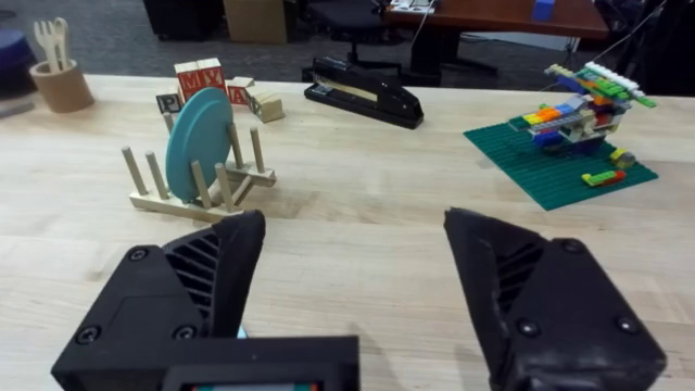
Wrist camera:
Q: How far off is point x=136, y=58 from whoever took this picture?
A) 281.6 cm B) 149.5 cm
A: A)
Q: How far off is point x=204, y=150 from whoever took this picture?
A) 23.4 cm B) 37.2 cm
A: B)
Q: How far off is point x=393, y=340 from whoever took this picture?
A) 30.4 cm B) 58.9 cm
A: A)
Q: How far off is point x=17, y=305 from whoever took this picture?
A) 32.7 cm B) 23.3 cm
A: A)
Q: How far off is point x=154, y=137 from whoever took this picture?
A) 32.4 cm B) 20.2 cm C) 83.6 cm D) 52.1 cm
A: D)
